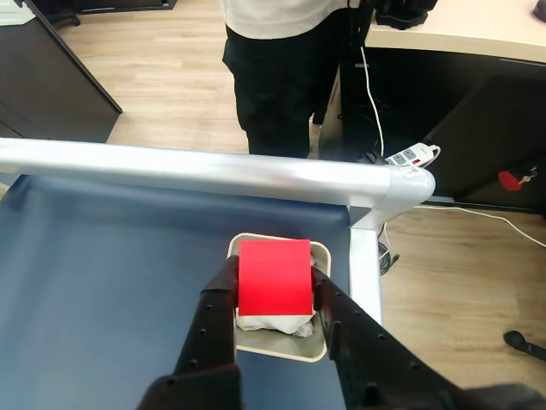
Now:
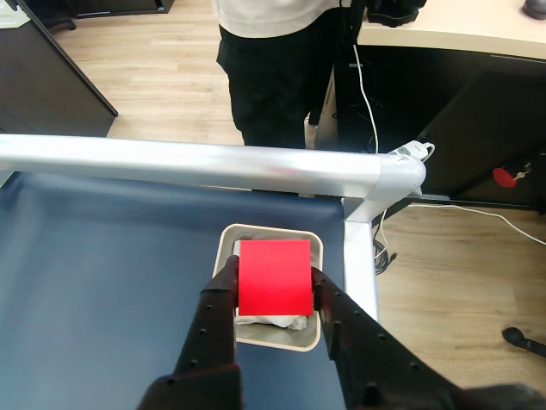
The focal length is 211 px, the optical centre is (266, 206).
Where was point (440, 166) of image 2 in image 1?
[445, 168]
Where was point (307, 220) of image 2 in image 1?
[313, 226]
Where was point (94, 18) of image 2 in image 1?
[98, 14]
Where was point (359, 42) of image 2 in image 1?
[367, 44]
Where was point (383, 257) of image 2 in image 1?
[386, 259]
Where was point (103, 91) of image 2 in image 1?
[108, 88]
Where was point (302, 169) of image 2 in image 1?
[311, 179]
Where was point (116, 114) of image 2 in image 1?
[120, 112]
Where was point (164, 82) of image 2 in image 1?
[169, 79]
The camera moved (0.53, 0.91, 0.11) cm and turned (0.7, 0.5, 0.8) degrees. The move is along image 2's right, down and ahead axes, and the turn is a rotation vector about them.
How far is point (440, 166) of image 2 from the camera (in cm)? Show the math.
Match in image 1: (445, 168)
Lens distortion: small
With the camera's turn undone = (445, 168) rotated by (-0.7, -0.5, -0.8) degrees = (441, 168)
Disparity in y = 168 − 166 = 2 px, too small to triangulate
Estimated depth ≈ 76.7 cm
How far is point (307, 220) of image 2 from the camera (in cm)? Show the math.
Match in image 1: (313, 226)
Lens distortion: small
With the camera's turn undone = (313, 226) rotated by (-0.7, -0.5, -0.8) degrees = (311, 228)
Disparity in y = 228 − 220 = 8 px, too small to triangulate
Estimated depth ≈ 24.1 cm
